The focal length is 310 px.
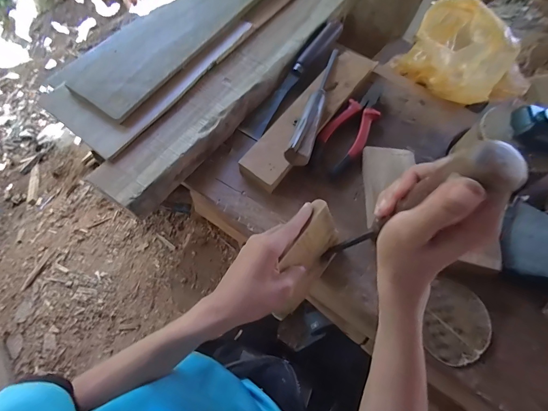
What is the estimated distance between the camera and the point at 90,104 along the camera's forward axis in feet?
1.337

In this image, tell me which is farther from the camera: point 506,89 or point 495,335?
point 506,89

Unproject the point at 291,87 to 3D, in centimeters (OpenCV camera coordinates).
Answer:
(2.6, -18.9, 48.9)

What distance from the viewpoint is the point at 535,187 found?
45.0 cm

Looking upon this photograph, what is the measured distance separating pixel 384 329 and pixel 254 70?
0.393 m

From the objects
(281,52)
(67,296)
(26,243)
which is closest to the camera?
(281,52)

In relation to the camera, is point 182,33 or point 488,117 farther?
point 182,33

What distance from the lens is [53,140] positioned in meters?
2.182

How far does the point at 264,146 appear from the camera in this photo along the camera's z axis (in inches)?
16.80

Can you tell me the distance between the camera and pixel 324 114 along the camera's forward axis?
458 millimetres

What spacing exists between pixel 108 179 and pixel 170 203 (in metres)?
0.873

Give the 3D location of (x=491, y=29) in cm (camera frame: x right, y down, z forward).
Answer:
(26.6, -21.8, 38.9)

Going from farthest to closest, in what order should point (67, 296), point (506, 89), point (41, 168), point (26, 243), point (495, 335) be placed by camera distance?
1. point (41, 168)
2. point (26, 243)
3. point (67, 296)
4. point (506, 89)
5. point (495, 335)

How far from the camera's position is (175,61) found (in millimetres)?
441

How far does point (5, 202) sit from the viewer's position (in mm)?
1831

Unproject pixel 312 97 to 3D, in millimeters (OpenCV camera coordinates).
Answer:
(53, -154, 440)

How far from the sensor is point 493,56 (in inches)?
15.88

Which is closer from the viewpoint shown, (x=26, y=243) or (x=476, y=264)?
(x=476, y=264)

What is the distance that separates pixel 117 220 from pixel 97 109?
954 millimetres

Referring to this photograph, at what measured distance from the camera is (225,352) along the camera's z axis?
0.458m

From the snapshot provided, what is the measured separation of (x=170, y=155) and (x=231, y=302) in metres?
0.222

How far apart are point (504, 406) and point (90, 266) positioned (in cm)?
124.7

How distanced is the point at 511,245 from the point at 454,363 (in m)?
0.154
